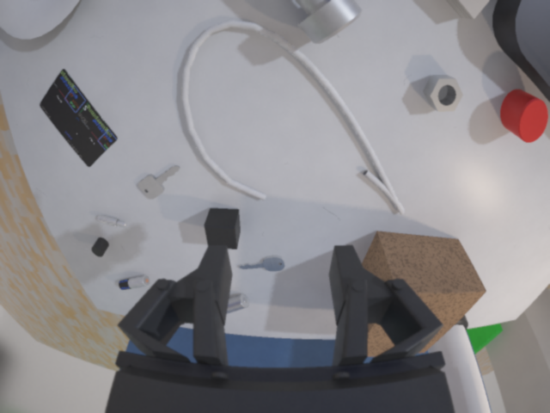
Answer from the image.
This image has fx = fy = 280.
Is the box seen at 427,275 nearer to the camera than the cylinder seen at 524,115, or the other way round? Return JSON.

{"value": "cylinder"}

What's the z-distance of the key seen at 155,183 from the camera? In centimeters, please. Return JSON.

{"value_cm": 23.6}

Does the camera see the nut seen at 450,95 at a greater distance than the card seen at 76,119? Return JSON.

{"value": false}

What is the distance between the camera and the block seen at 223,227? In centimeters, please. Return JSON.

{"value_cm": 23.1}

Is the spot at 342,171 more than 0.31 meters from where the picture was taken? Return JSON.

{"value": false}

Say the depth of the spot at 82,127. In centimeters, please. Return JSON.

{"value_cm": 20.4}

